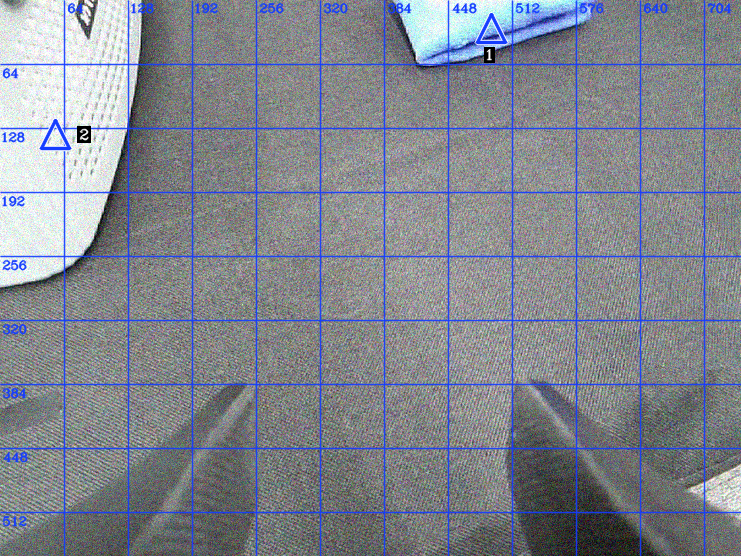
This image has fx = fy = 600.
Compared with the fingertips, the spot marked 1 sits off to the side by 93 millimetres to the right.
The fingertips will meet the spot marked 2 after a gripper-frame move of 186 millimetres to the left, 19 millimetres up and 258 millimetres forward.
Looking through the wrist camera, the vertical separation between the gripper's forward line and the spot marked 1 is 78 millimetres up.
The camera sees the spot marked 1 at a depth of 495 millimetres.
